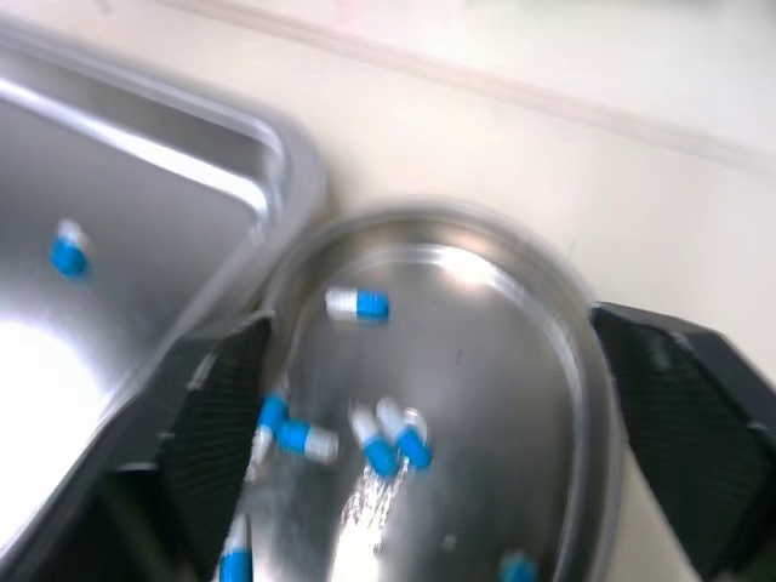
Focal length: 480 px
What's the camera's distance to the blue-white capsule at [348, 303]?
16.8 cm
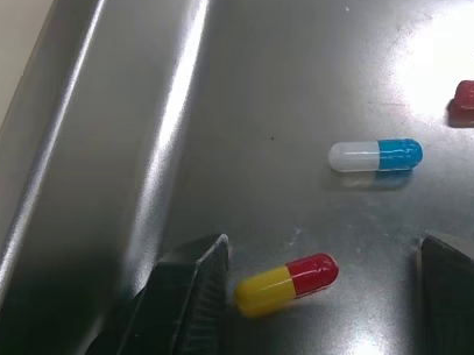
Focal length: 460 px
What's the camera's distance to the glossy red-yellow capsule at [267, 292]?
9.4 cm
